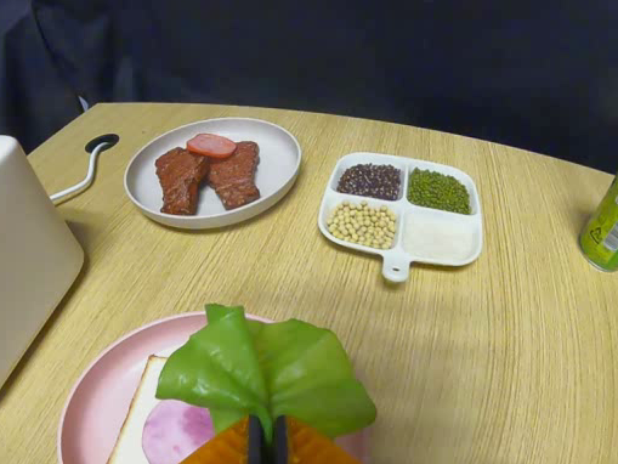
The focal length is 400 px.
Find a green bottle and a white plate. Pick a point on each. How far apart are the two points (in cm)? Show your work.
Green bottle: pixel (601, 244), depth: about 28.9 cm
White plate: pixel (239, 129), depth: about 49.3 cm
Offset across the image: about 40.3 cm
Depth offset = 49.3 - 28.9 = 20.4 cm
Distance = sqrt(offset across the image^2 + depth offset^2) = sqrt(40.3^2 + 20.4^2) = 45.2 cm
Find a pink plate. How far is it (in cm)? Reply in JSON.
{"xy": [105, 386], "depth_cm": 25.9}
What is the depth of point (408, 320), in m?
0.301
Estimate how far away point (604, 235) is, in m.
0.282
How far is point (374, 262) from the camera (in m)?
0.344
